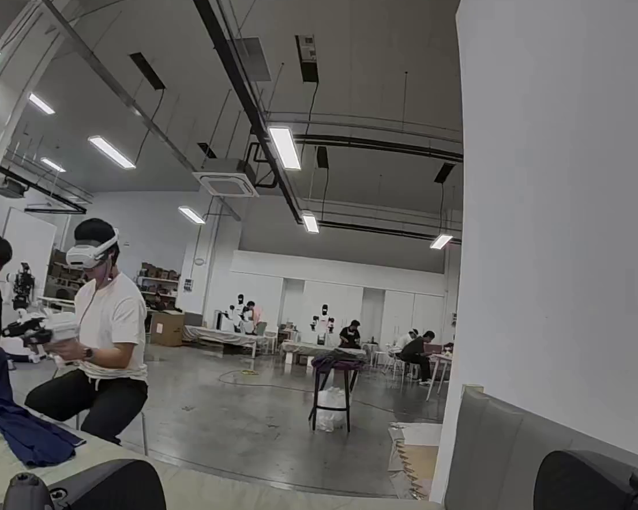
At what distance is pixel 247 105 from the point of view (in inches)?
161.44

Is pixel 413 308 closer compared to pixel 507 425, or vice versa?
pixel 507 425

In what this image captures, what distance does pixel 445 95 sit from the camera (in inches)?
214.02

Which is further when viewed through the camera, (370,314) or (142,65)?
(370,314)

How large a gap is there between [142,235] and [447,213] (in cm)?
1006.4

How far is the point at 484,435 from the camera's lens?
62.4 cm

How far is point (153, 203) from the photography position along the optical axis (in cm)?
1029.5

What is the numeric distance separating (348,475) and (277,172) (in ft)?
17.38

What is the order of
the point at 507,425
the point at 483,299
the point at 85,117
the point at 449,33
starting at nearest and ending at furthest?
1. the point at 507,425
2. the point at 483,299
3. the point at 449,33
4. the point at 85,117

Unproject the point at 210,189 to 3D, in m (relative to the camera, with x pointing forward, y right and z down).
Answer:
(6.261, -2.138, -1.315)

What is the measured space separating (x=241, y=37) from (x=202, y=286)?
6.90 metres

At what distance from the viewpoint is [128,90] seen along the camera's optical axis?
611.1 centimetres

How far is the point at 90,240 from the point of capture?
3.862 feet

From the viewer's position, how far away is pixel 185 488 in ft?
2.33

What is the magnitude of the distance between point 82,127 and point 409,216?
10.31 m

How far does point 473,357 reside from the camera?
3.534 ft

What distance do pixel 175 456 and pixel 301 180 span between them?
893.8cm

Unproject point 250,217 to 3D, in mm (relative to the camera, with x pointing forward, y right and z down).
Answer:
(9757, -2053, -1145)

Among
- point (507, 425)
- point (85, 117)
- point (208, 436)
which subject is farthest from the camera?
point (85, 117)

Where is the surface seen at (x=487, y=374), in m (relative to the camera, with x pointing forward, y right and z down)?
(0.927, 0.549, 0.384)

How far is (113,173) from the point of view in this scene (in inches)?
385.48

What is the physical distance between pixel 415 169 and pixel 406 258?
2.57 metres

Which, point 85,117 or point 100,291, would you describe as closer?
point 100,291
